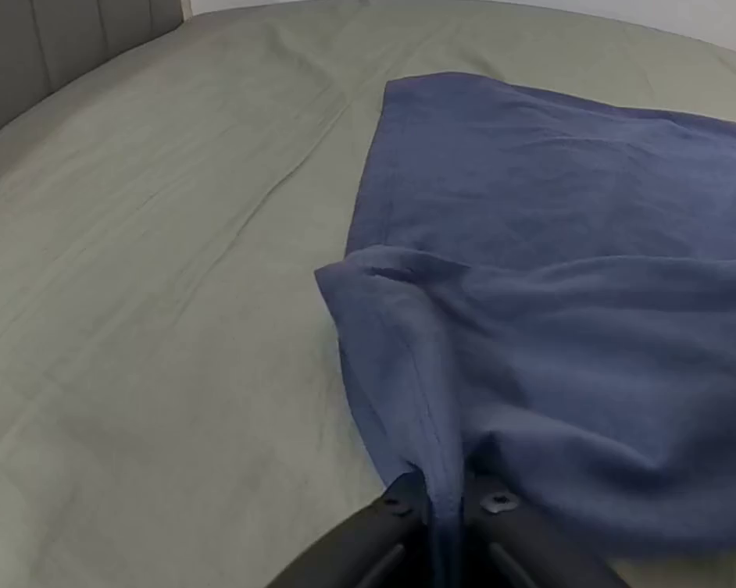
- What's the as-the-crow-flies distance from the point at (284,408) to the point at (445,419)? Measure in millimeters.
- 65 mm.
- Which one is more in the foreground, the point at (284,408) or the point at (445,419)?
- The point at (445,419).
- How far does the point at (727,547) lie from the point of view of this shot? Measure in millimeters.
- 100 mm.
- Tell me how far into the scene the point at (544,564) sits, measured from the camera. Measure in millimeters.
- 62 mm.
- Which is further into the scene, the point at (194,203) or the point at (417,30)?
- The point at (417,30).
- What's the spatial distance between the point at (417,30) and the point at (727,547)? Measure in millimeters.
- 641 mm.
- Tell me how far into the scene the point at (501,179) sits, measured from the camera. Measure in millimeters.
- 256 mm.
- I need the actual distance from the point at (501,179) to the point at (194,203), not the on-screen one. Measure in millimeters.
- 187 mm.
